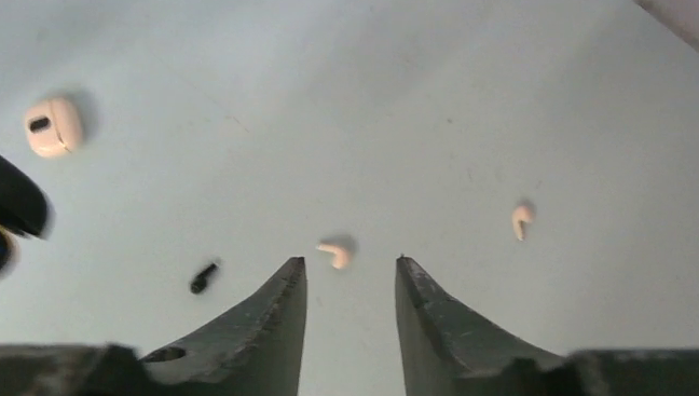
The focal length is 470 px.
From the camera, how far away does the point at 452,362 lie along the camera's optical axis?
68mm

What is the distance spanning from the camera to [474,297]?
1.360ft

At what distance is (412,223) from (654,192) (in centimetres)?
24.2

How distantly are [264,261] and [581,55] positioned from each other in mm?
386

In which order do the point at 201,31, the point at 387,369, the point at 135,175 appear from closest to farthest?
the point at 387,369, the point at 135,175, the point at 201,31

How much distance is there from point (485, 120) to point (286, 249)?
23.2cm

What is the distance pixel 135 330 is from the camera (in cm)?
39.5

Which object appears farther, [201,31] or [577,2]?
[577,2]

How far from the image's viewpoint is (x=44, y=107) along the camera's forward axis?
1.379ft

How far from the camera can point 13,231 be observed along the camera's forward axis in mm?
163

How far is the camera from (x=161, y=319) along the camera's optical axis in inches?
15.66

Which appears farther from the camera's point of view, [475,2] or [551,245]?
[475,2]

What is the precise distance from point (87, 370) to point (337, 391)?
0.387 meters

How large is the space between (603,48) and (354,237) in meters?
0.334

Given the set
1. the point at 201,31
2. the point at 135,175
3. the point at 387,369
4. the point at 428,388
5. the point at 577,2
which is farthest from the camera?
the point at 577,2

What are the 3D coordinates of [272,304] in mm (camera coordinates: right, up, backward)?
(-17, -23, -100)

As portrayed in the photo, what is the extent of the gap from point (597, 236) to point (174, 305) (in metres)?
0.392

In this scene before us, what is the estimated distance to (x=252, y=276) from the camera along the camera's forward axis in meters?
0.410

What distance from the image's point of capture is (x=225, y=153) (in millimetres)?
438

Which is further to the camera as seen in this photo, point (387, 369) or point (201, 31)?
point (201, 31)

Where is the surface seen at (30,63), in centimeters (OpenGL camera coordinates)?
(-31.1, 13.1, -45.3)

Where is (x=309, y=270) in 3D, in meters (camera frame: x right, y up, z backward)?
(-0.036, -0.065, -0.414)

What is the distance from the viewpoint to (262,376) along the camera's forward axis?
2.98 inches
